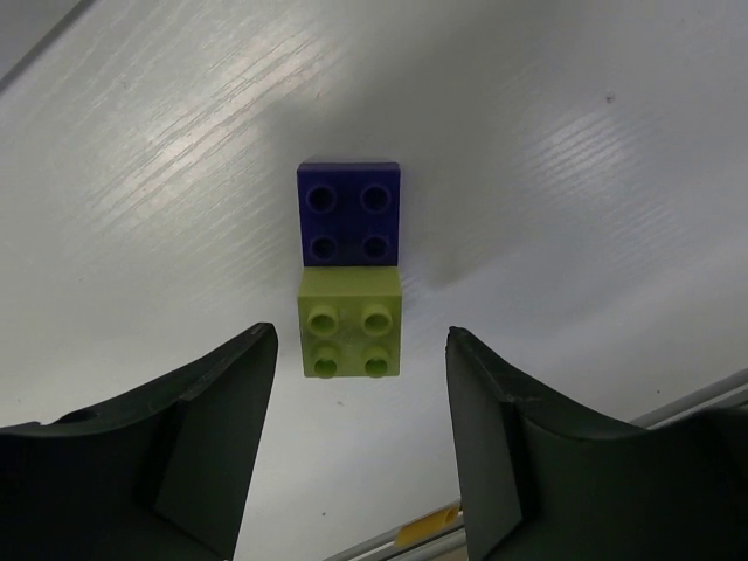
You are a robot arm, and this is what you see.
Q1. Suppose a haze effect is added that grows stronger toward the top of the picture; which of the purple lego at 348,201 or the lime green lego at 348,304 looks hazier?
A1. The purple lego.

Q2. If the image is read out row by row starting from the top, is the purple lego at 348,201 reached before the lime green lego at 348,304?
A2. Yes.

